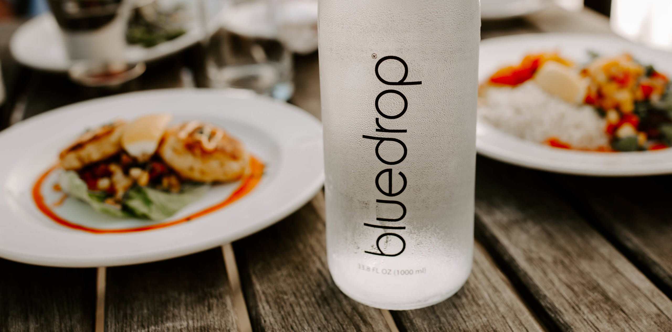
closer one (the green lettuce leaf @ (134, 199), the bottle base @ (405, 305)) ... The bottle base
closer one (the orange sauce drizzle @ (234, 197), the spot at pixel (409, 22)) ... The spot at pixel (409, 22)
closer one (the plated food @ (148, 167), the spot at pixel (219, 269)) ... The spot at pixel (219, 269)
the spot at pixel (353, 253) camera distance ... 47 cm
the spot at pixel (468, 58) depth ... 43 cm
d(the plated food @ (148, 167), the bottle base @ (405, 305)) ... 26 cm
